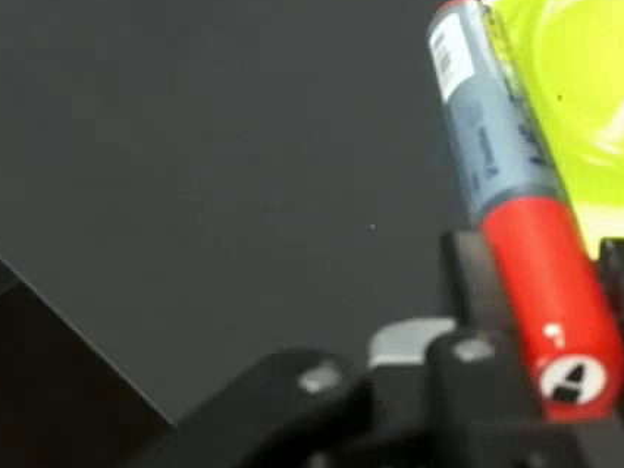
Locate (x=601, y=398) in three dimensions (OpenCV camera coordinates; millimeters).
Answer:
(41, 23, 152)

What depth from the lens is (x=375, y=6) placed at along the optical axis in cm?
39.6

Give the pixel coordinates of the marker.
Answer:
(498, 134)

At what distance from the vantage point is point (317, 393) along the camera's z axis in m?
0.118

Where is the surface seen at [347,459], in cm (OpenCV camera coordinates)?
(0.4, 2.5, 11.8)

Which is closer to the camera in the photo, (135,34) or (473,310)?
(473,310)

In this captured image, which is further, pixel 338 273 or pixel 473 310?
pixel 338 273

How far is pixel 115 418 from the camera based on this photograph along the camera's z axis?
4.401 feet

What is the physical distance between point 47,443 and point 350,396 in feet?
3.769

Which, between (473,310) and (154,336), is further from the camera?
(154,336)

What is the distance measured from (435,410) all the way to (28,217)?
39.9 cm

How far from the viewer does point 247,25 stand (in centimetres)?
41.9

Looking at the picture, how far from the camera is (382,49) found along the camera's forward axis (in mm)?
401

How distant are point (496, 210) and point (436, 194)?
235mm

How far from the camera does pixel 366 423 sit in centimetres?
12.1

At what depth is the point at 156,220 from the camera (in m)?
0.466

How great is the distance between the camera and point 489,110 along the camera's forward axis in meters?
0.201

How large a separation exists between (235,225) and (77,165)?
0.256 feet
